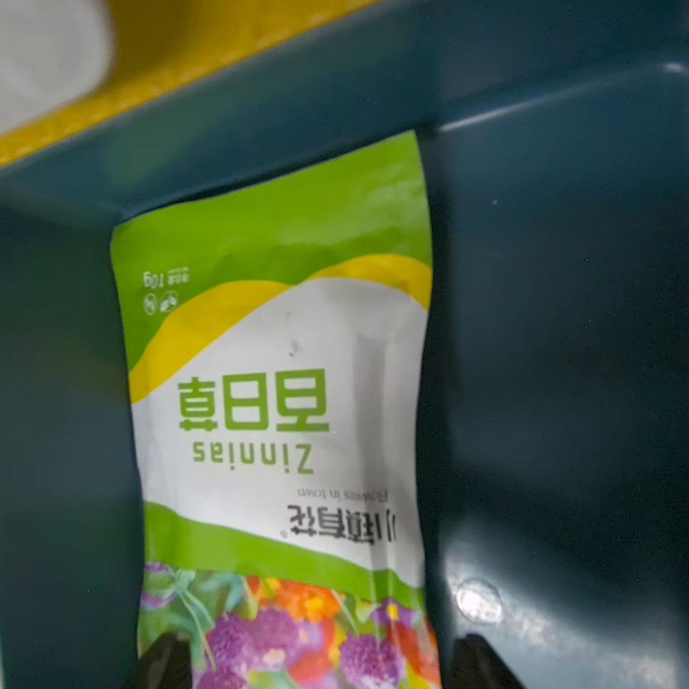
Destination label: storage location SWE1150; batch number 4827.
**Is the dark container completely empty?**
No, it holds a packet.

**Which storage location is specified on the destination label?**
The specified storage location is SWE1150.

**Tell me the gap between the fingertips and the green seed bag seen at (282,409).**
About 6.6cm.

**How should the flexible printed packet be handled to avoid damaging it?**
Grip it gently without puncturing it.

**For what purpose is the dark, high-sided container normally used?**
Holding or storing items.

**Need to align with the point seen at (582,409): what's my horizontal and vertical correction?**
Right by 6.6cm, up by 3.2cm.

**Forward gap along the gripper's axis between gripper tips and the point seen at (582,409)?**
About 4.0cm.

